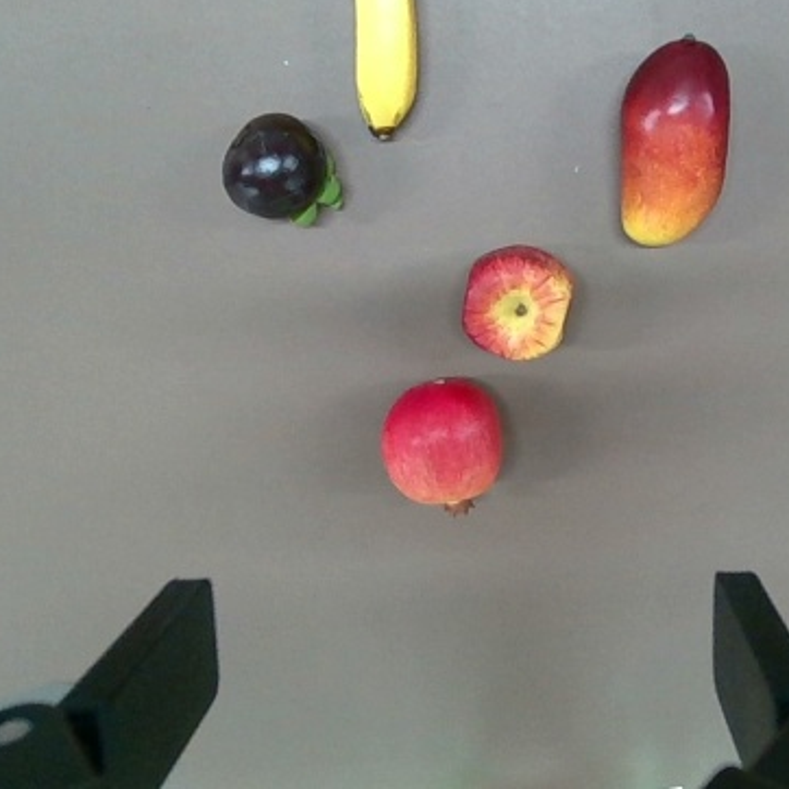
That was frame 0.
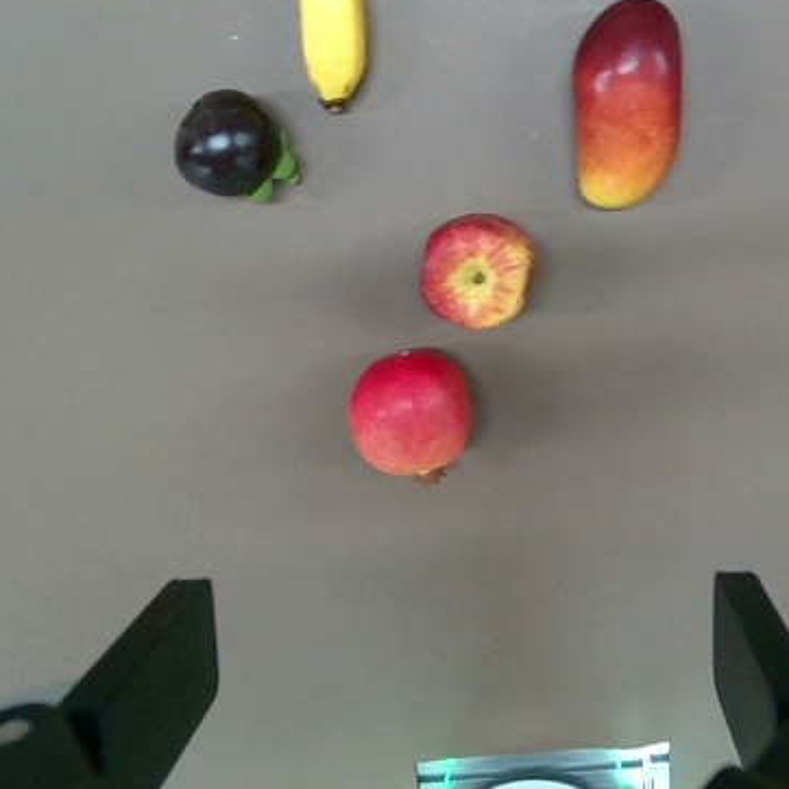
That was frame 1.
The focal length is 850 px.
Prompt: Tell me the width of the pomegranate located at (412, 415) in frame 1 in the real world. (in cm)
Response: 7.7 cm

